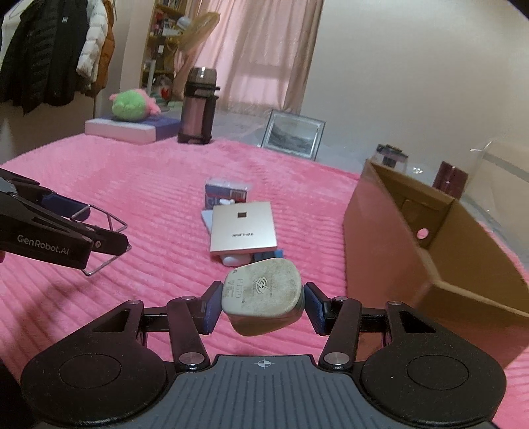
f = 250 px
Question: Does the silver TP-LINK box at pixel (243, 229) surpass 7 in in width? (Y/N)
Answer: N

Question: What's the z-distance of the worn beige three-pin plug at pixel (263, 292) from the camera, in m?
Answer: 0.126 m

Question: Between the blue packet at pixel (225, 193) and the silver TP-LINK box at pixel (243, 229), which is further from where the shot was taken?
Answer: the blue packet

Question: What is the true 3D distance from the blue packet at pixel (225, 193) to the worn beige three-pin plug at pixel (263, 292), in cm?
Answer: 31.3 cm

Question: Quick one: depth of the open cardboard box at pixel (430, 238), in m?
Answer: 0.435 m

